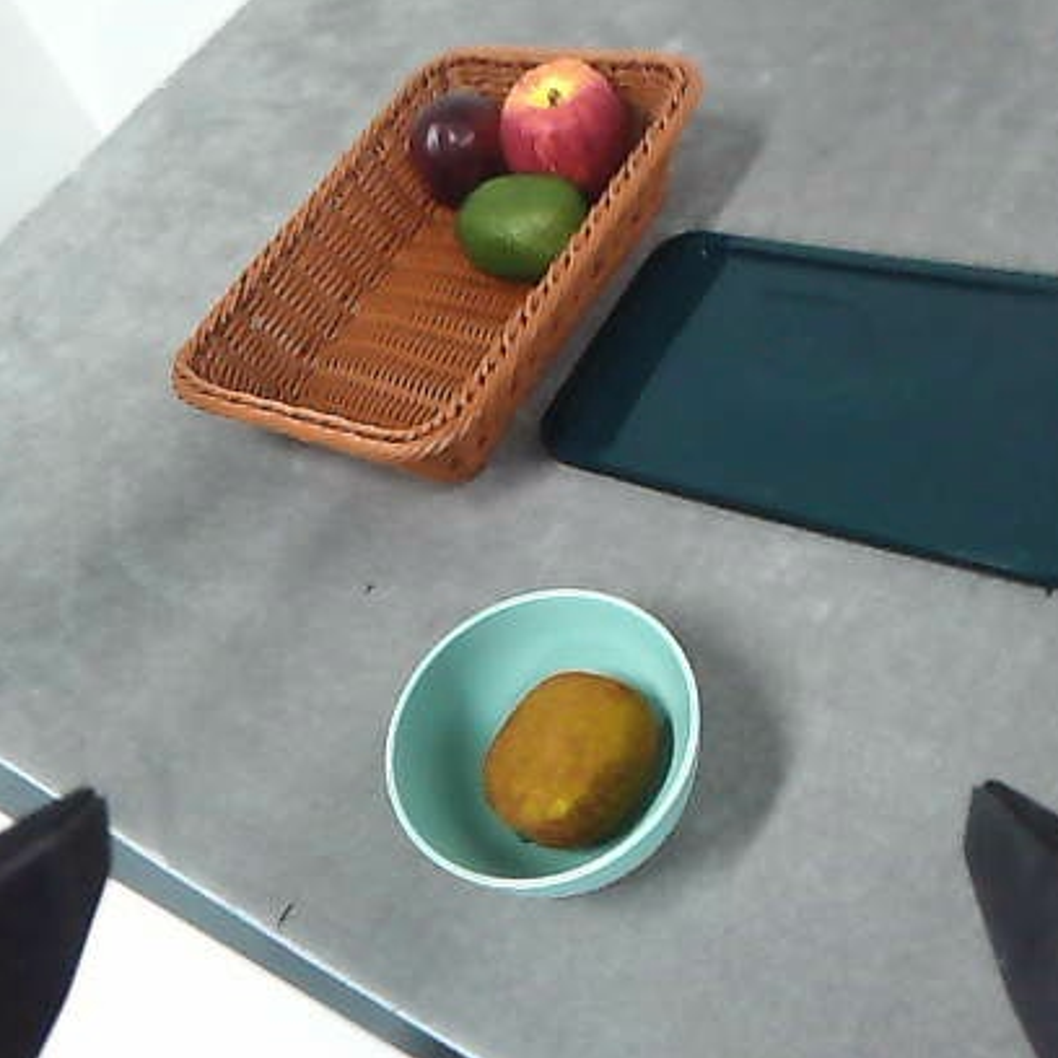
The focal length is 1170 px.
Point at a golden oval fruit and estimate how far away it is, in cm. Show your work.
Location: (574, 758)
Edges: (521, 836), (628, 686)
Size in the image = √((628 - 521)² + (836 - 686)²) = 184 px
True size ≈ 6.8 cm
Depth = focal length × true size / size in the image = 1170 × 6.8 / 184 = 43.2 cm
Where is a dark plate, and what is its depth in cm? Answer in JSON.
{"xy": [880, 395], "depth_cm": 53.2}
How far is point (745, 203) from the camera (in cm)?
64.2
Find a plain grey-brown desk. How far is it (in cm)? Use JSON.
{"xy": [932, 79], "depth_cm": 65.6}
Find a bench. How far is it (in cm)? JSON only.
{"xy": [156, 574], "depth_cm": 61.3}
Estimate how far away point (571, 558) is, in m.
0.537
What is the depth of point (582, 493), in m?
0.556
